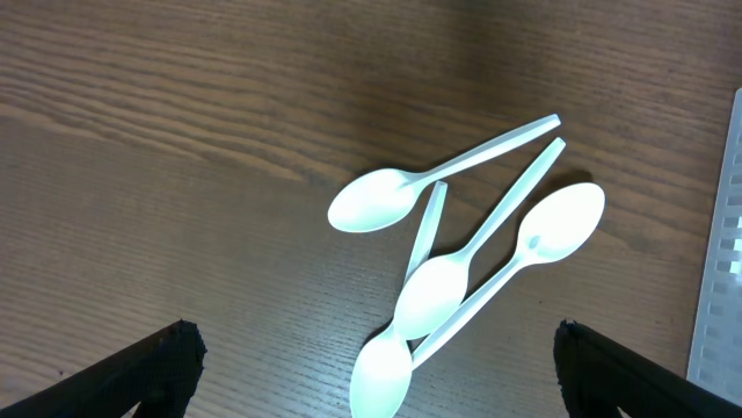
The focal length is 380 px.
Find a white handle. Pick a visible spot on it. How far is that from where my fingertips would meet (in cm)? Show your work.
Where the fingertips would meet: pixel (368, 343), depth ≈ 9.5 cm
White handle: pixel (508, 141), depth ≈ 25.3 cm
Ahead = object depth - fingertip depth = 25.3 - 9.5 = 15.8 cm
Right of the fingertips ≈ 9.2 cm
Down from the fingertips ≈ -8.0 cm
Distance = √(ahead² + right² + down²) = √(15.8² + 9.2² + (-8.0)²) = 20.0 cm
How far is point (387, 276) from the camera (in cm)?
25.7
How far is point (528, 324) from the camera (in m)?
0.248
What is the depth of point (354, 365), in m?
0.256
